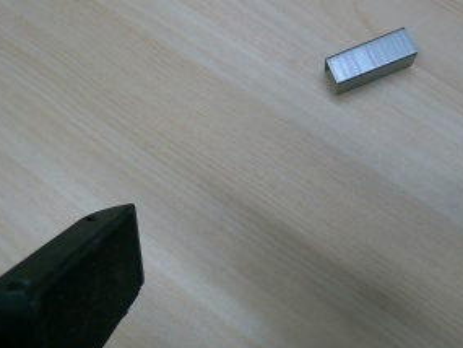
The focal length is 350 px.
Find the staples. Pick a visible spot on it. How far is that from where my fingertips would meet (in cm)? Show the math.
Where the fingertips would meet: at (308, 215), depth ≈ 11.2 cm
Staples: at (371, 60), depth ≈ 13.8 cm
Ahead = object depth - fingertip depth = 13.8 - 11.2 = 2.6 cm
Right of the fingertips ≈ 2.7 cm
Down from the fingertips ≈ -5.9 cm
Straight-line distance = √(ahead² + right² + down²) = √(2.6² + 2.7² + (-5.9)²) = 7.0 cm
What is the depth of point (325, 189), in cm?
14.2
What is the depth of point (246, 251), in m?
0.140
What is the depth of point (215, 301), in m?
0.138
